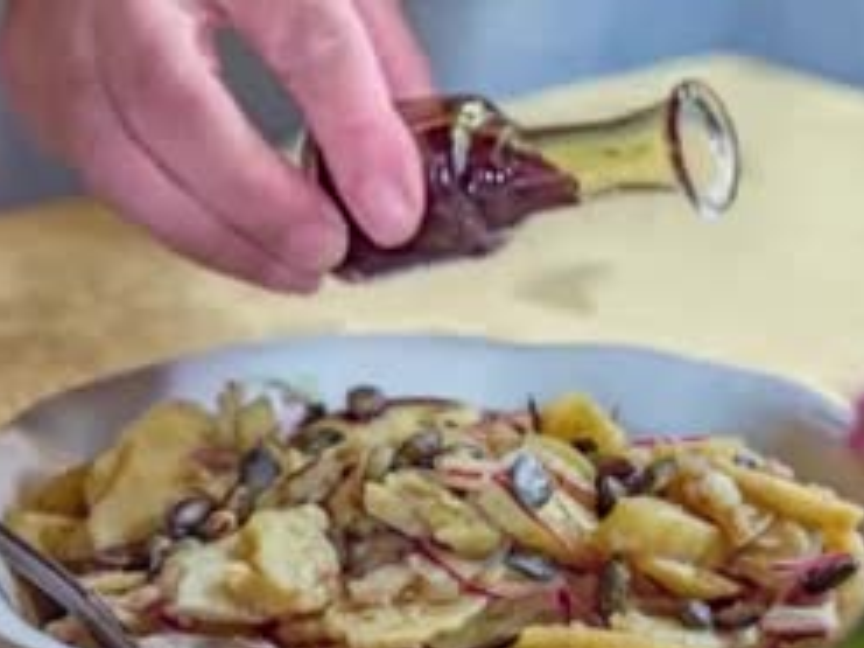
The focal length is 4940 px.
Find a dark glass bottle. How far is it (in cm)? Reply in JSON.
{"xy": [543, 169], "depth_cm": 139.3}
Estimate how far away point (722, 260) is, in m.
1.713
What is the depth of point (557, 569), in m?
1.277
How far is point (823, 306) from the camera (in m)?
1.666
